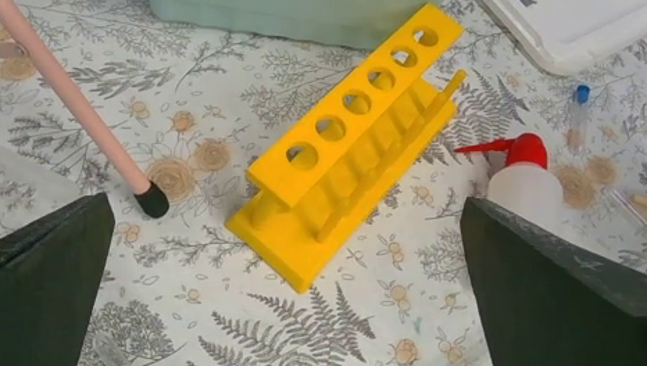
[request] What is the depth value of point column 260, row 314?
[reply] 17.1 in, roughly.
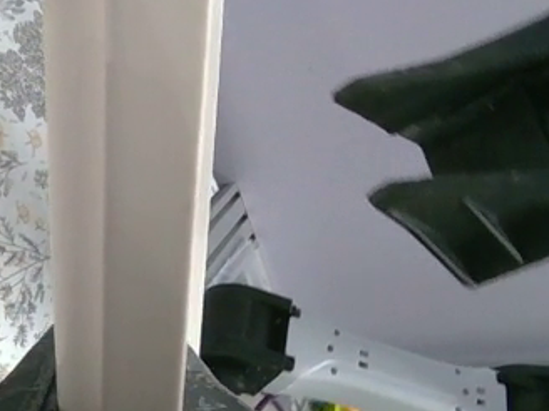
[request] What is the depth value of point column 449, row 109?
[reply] 13.1 in, roughly.
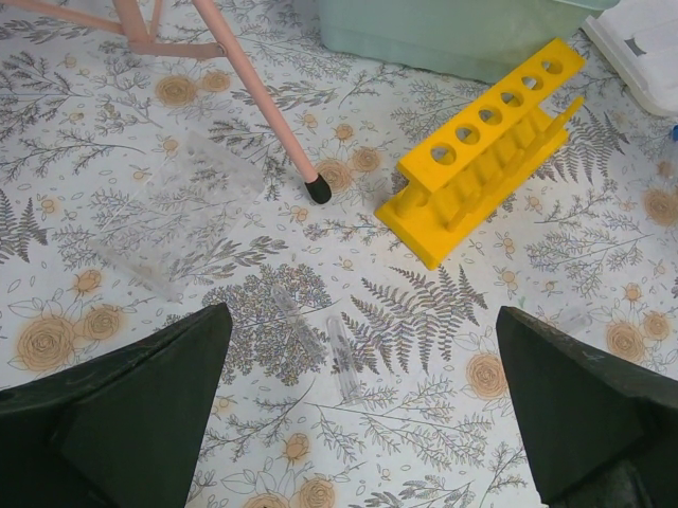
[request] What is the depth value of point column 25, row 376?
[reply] 14.1 in, roughly.
